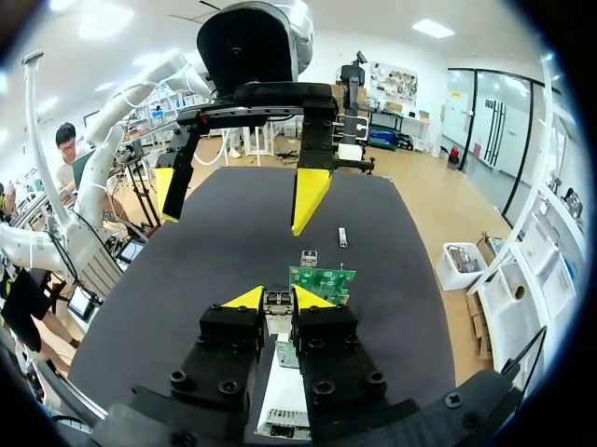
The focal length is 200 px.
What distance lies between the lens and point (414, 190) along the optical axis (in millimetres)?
2098

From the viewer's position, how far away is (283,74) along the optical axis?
125 millimetres

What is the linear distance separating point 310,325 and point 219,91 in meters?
0.182

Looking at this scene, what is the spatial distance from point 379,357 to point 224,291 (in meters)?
0.281

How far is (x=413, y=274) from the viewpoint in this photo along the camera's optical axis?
33.0 cm

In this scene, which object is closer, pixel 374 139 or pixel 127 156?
pixel 127 156

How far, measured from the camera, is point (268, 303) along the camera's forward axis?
3.90 inches

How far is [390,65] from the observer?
2771 millimetres

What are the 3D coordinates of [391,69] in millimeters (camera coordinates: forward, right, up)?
(2817, 2225, 3120)

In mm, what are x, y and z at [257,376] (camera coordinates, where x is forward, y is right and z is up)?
(203, -38, -220)

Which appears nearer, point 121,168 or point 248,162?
point 121,168

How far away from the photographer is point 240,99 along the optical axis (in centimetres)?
13.1

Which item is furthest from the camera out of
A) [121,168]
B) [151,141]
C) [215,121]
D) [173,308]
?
[151,141]

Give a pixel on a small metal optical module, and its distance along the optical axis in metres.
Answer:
(278, 300), 0.101 metres

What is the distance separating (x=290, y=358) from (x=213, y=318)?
0.161 metres

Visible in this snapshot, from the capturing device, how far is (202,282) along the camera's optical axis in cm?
33.4

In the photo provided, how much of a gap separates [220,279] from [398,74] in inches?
186.76

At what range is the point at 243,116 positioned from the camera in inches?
5.94
